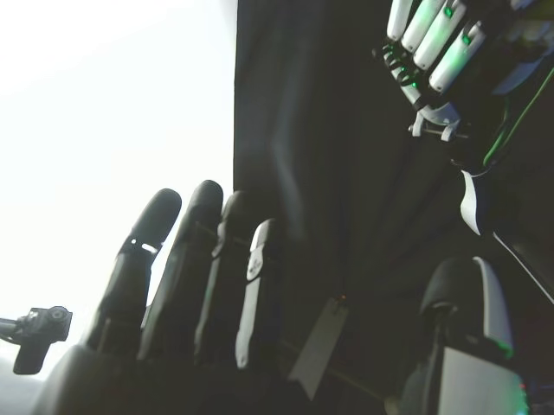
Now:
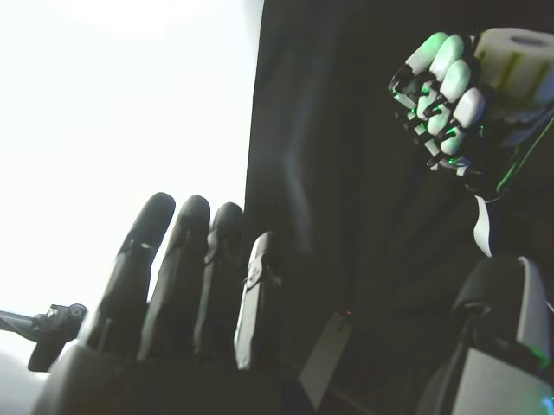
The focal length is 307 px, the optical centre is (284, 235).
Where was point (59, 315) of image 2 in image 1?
[39, 318]
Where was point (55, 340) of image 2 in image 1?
[38, 343]
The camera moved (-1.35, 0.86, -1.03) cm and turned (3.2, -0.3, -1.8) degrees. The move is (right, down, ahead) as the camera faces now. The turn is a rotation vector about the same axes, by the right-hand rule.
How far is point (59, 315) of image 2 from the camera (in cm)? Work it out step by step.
In image 1: (39, 318)
Lens distortion: too large to triangulate
Estimated depth ~ 27.0 cm
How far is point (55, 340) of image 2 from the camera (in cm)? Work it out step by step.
In image 1: (38, 343)
Lens distortion: too large to triangulate
Estimated depth ~ 27.7 cm
